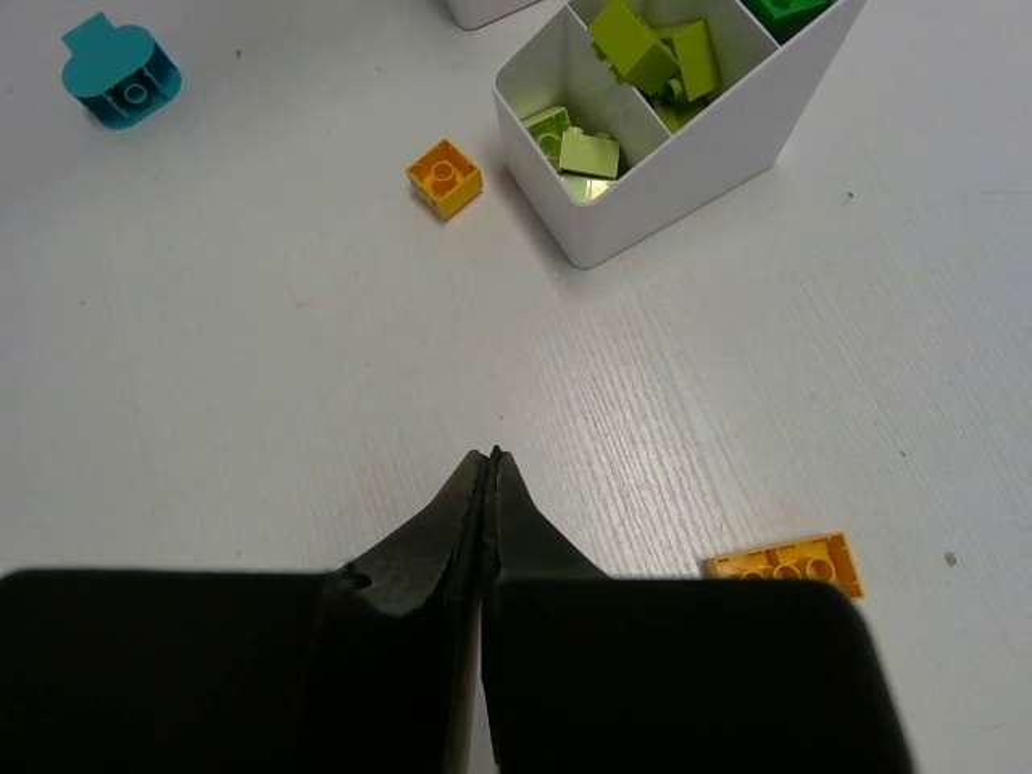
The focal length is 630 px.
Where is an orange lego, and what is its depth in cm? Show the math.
Pixel: (445, 178)
Opposite edges: (426, 155), (467, 202)
Span in pixels = sqrt((467 - 426)^2 + (202 - 155)^2) = 62 px
True span: about 3.7 cm
Distance = focal length * true span / span in pixels = 630 * 3.7 / 62 = 37.6 cm
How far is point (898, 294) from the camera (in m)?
0.350
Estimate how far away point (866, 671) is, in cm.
3.2
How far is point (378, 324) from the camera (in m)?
0.370
